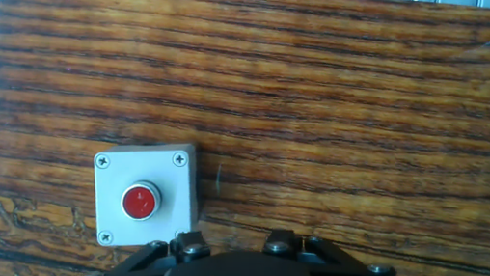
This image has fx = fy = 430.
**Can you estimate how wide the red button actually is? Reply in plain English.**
I'd estimate 2.4 cm.

